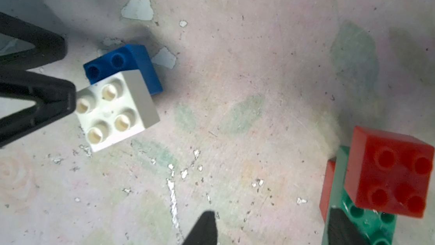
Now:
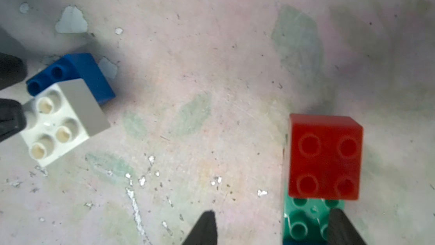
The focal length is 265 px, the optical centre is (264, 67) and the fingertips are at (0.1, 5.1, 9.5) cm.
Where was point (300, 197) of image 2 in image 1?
[368, 209]
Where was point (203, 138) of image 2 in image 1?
[251, 139]
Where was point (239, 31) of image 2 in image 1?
[299, 39]
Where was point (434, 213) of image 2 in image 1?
out of view
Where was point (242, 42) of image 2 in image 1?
[301, 50]
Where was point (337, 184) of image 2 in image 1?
[407, 200]
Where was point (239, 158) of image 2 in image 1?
[283, 164]
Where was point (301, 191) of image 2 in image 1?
[372, 202]
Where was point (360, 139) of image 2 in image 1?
[432, 159]
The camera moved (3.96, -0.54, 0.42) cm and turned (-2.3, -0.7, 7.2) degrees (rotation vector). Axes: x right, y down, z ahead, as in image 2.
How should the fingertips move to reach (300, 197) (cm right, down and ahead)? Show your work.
In image 1: (368, 209)
Lens distortion: small
With the camera's turn undone = (368, 209) rotated by (2.3, 0.7, -7.2) degrees = (386, 182)
Shift in x = 386 - 300 = 86 px
Pixels from centre = 386 - 264 = 122 px
Depth = (focal length * move right - pixels from centre * move ahead) / shift = (265 * 3.96 - 122 * 0.42) / 86 = (1049.4 - 51.24) / 86 = 998.16 / 86 = 11.6 cm
Right of the camera ~ 1.6 cm
Down from the camera ~ 5.3 cm
Offset = (right, down, depth) - fingertips = (1.6, 5.3, 11.6) - (0.1, 5.1, 9.5) = (1.5, 0.2, 2.1) cm
Between the fingers? no
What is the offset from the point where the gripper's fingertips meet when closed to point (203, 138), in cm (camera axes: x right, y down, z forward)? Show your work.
In image 1: (251, 139)
Lens distortion: small
With the camera's turn undone = (251, 139) rotated by (2.3, 0.7, -7.2) degrees = (263, 129)
Shift in x = 263 - 203 = 60 px
Pixels from centre = 263 - 264 = -1 px
Depth = (focal length * move right - pixels from centre * move ahead) / shift = (265 * 3.96 - (-1) * 0.42) / 60 = (1049.4 - (-0.42)) / 60 = 1049.82 / 60 = 17.5 cm
Right of the camera ~ -4.0 cm
Down from the camera ~ 4.3 cm
Offset = (right, down, depth) - fingertips = (-4.0, 4.3, 17.5) - (0.1, 5.1, 9.5) = (-4.1, -0.8, 8.0) cm
Between the fingers? no
